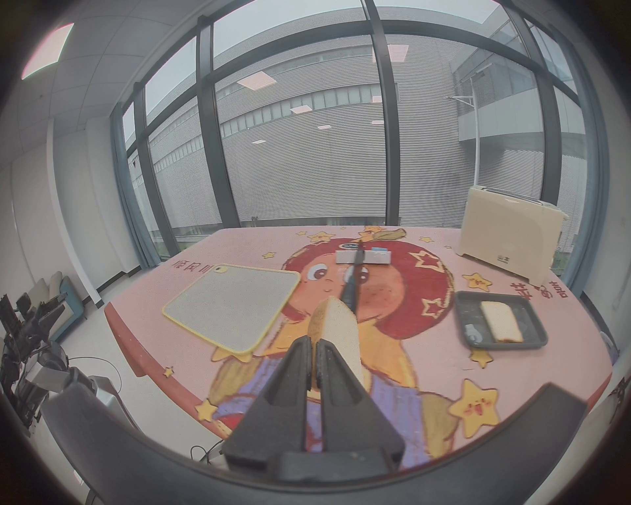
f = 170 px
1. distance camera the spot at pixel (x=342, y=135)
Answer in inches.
Roughly 42.8in
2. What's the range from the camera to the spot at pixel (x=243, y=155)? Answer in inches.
Roughly 53.2in
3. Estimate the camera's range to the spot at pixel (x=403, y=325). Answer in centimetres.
Roughly 21.5cm
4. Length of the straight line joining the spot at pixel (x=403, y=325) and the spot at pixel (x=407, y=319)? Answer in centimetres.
Roughly 1.3cm
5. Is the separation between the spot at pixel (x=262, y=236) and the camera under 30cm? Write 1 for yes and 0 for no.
0
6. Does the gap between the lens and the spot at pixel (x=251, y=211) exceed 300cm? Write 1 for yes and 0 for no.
0
